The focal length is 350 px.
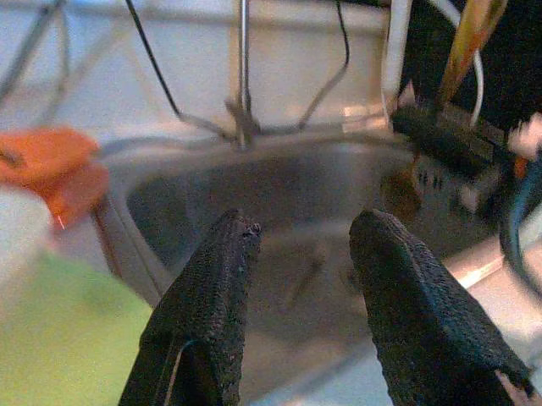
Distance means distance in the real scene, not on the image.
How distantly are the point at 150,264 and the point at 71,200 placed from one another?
14.4 cm

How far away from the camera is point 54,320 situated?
7.66 inches

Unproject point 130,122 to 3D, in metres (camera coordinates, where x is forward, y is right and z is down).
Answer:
(0.528, -0.222, -0.128)

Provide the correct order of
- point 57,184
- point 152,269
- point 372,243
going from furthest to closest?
1. point 57,184
2. point 152,269
3. point 372,243

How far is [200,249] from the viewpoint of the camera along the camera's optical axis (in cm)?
8.1

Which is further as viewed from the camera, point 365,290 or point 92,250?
point 92,250

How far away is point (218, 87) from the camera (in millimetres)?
585

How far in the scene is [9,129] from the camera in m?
0.440

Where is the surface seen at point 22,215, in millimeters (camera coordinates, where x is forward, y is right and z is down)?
(191, -142, 6)

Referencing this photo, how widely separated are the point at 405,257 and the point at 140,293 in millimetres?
199

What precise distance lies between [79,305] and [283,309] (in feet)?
1.052

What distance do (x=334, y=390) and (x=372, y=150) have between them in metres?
0.530

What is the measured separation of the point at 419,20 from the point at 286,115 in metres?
0.293

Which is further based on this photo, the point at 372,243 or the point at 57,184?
the point at 57,184

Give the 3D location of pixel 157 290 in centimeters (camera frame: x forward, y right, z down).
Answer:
(23.2, -7.9, 5.9)

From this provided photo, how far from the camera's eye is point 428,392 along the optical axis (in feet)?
0.197

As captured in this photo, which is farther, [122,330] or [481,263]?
[481,263]

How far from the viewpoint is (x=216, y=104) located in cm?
59.4

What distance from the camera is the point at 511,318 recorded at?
0.744ft

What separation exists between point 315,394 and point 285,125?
58.0 cm

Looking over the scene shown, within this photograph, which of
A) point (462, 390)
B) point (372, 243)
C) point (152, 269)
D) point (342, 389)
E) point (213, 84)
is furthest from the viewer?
point (213, 84)

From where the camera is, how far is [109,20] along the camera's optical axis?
454 millimetres

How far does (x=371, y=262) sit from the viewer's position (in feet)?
0.281
